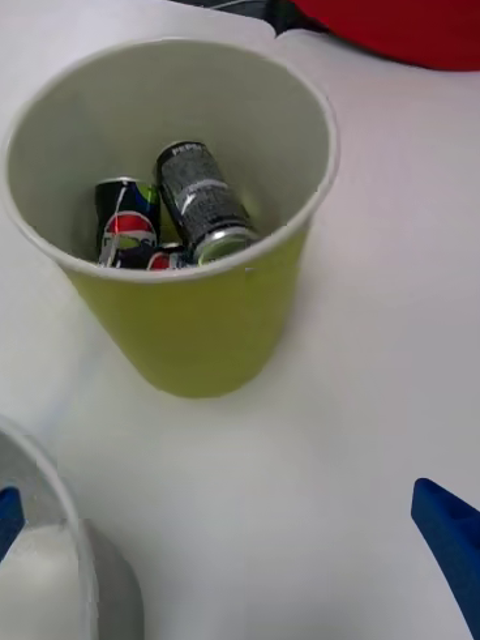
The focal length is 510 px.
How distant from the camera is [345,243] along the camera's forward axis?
1.820ft

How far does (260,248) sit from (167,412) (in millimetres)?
242

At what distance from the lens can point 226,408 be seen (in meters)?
0.467

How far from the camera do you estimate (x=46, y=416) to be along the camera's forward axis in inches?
18.37

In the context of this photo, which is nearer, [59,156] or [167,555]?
[59,156]

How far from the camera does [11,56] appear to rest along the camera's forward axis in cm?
73.4

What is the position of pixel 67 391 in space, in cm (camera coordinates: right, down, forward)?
(-16.5, 6.8, 47.9)

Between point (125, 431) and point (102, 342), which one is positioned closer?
point (125, 431)

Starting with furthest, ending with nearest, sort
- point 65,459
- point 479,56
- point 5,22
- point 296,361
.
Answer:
point 5,22, point 479,56, point 296,361, point 65,459

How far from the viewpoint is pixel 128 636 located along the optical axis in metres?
0.317

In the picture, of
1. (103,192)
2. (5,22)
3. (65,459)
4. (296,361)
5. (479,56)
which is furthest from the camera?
(5,22)

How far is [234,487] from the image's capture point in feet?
1.412

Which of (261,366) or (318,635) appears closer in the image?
(318,635)

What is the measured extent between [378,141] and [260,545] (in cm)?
47.4

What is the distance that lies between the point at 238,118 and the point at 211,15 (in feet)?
1.551

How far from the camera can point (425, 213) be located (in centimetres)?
57.1

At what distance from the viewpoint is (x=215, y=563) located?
0.400 metres

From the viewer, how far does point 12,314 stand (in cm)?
52.2

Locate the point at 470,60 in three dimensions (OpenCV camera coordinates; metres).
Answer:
(0.290, -0.326, 0.676)

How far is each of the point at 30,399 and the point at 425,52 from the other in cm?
63.1

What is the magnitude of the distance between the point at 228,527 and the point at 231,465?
0.052 m

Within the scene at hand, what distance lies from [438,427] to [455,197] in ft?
0.882

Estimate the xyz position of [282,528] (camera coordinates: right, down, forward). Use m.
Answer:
(0.035, 0.172, 0.413)
